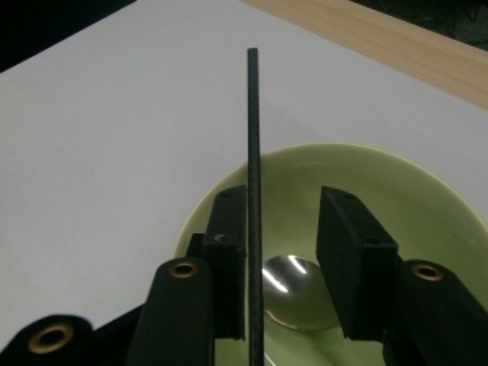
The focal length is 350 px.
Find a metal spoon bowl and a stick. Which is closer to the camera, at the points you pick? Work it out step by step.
Metal spoon bowl: at (293, 285), depth ≈ 17.4 cm
Stick: at (253, 157), depth ≈ 14.9 cm
Depths: 14.9 < 17.4
Closer to the camera: stick
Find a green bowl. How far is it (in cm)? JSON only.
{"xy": [423, 213], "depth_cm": 15.1}
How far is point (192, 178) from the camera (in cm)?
24.6
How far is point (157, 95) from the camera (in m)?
0.301
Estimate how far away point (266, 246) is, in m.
0.184
